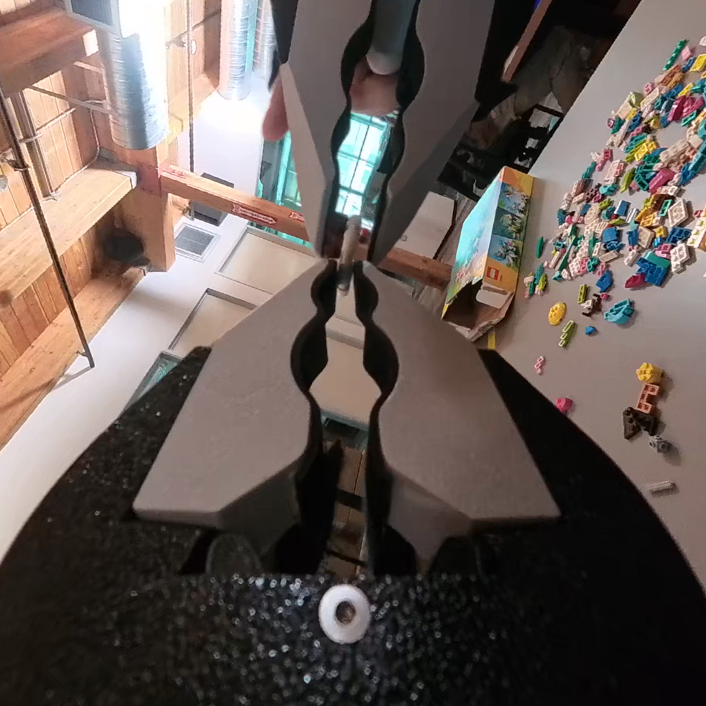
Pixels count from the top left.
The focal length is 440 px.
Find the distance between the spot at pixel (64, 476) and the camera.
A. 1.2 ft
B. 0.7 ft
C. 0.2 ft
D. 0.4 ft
C
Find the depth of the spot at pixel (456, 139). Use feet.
0.5 ft.
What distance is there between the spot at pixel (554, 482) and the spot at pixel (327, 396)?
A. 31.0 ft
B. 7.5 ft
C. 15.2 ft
C
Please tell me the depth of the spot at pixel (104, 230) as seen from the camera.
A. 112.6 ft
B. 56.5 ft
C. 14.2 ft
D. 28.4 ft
C
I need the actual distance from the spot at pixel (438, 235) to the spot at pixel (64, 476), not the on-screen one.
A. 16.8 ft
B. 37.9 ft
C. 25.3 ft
A
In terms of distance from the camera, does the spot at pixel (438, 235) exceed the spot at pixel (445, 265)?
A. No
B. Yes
B
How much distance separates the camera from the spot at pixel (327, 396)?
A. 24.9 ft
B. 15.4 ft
B
